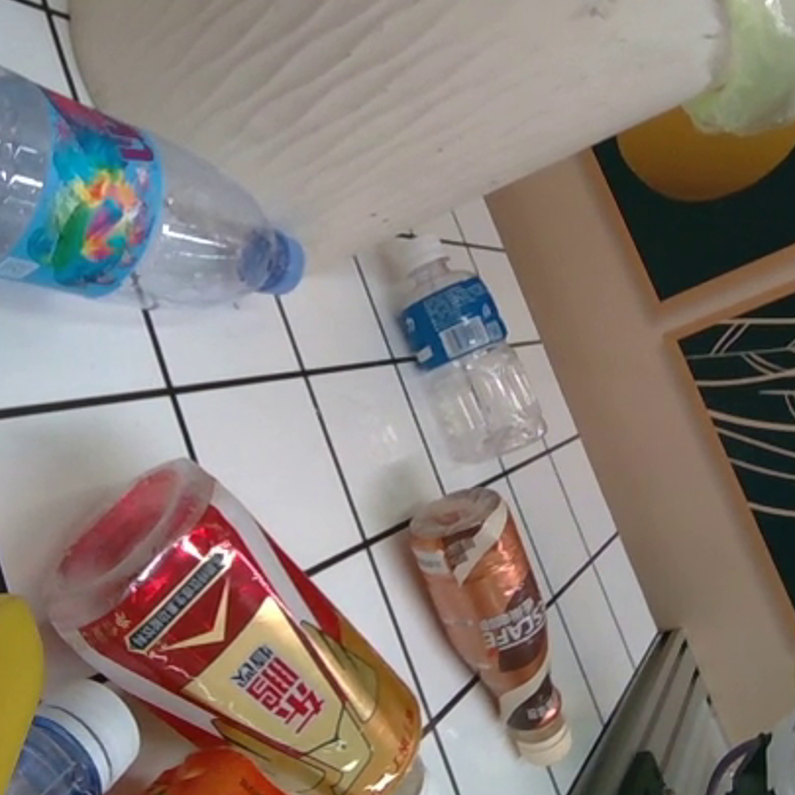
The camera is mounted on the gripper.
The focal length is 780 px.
The brown-labelled bottle @ 491,617 vs. the small blue-labelled bottle @ 462,352: which is closer to the gripper fingertips?
the brown-labelled bottle
Relative to the red-and-gold bottle @ 236,633, which way is the brown-labelled bottle @ 491,617 in the photo: right or left?
right
Would going 20 cm forward leave the gripper's fingertips short of the red-and-gold bottle @ 236,633?
no
Relative to the photo, should the red-and-gold bottle @ 236,633 be pushed down or up so it arrives at the small blue-labelled bottle @ 462,352?
up
